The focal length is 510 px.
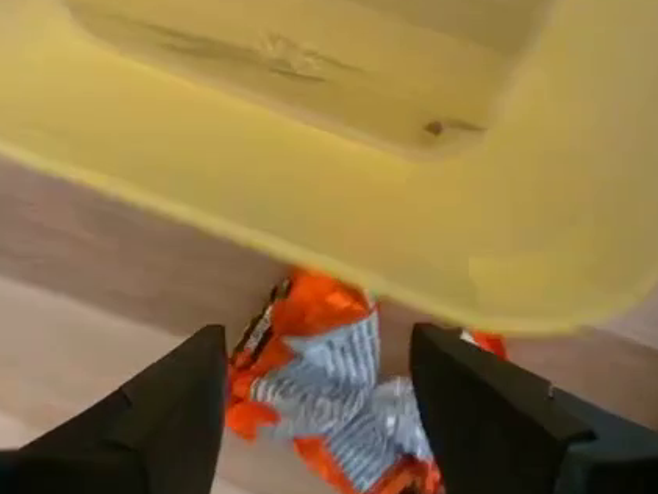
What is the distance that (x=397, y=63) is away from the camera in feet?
0.40

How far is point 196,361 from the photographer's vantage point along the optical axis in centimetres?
8.2

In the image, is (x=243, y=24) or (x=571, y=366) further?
(x=571, y=366)

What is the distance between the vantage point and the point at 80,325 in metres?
0.15

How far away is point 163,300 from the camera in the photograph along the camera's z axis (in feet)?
0.48

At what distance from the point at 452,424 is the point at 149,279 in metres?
0.09

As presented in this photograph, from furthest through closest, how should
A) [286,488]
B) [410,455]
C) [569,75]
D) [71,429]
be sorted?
[286,488] > [410,455] > [569,75] > [71,429]

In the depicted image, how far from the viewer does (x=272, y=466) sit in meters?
0.17

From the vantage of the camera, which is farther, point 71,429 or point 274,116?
point 274,116

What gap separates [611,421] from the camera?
0.07 m

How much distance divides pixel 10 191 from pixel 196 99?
0.202 ft

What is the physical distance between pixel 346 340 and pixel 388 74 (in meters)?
0.06

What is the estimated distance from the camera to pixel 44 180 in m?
0.13

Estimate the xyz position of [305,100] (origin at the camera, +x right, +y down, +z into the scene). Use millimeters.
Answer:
(-6, -36, 124)

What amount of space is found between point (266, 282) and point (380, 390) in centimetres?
4.3

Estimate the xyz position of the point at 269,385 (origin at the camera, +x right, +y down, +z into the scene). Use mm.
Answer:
(-15, 35, 128)

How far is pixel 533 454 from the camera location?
2.60 inches
